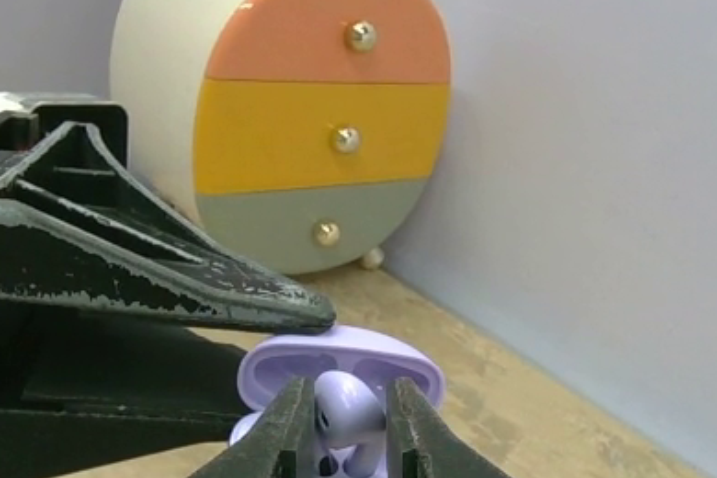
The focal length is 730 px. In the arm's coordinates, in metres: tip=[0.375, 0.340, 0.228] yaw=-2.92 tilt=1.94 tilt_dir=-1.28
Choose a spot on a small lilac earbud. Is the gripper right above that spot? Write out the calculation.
Small lilac earbud: pixel (350, 412)
Where the gripper would land: (350, 395)
Error right in the picture: about 0.001 m
Error up in the picture: about -0.004 m
Picture right, in the arm's axes = (cos(yaw), sin(yaw)) = (cos(-2.92), sin(-2.92)) = (-0.976, -0.220)
Picture up, in the arm's axes = (-sin(yaw), cos(yaw)) = (0.220, -0.976)
Move = error right * picture right + error up * picture up = 0.001 * (-0.976, -0.220) + (-0.004) * (0.220, -0.976) = (-0.002, 0.004) m
Target = tip + move = (0.375, 0.340) + (-0.002, 0.004) = (0.373, 0.344) m
Length of the move = sqrt((-0.002)^2 + 0.004^2) = 0.004 m
Lined up (within 0.02 m)? 0.004 < 0.02, so yes
